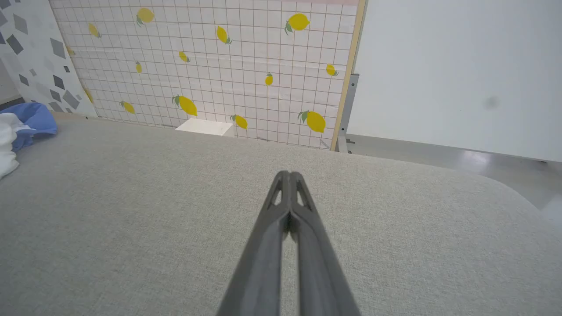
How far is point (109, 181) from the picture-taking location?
316 mm

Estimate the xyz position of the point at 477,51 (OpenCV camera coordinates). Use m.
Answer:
(0.751, -0.406, 0.792)

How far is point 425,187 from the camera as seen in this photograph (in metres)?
0.347

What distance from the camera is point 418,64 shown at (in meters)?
0.863

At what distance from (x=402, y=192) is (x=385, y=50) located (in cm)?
75.9

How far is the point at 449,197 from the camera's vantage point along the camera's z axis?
0.330m

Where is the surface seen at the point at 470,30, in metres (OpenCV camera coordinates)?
(0.696, -0.469, 0.763)

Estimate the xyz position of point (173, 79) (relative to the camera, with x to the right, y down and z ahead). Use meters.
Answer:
(-0.471, -0.344, 0.943)

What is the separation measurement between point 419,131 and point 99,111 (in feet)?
5.385

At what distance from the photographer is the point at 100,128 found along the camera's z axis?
47.7 cm

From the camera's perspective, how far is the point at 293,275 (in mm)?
211

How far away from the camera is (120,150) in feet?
1.286

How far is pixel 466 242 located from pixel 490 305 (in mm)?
78

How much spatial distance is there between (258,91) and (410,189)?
70.6cm

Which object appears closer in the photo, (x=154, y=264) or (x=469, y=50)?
(x=154, y=264)

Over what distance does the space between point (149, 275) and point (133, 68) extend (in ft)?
3.447

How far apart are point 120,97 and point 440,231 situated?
4.367 feet

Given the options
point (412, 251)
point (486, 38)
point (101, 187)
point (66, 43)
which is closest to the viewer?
point (412, 251)

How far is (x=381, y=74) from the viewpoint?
0.915 metres

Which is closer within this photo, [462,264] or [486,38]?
[462,264]

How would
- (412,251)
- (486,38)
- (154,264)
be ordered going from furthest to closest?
1. (486,38)
2. (412,251)
3. (154,264)

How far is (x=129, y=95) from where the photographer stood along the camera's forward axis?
103.6 centimetres

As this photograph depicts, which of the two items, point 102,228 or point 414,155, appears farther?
point 414,155
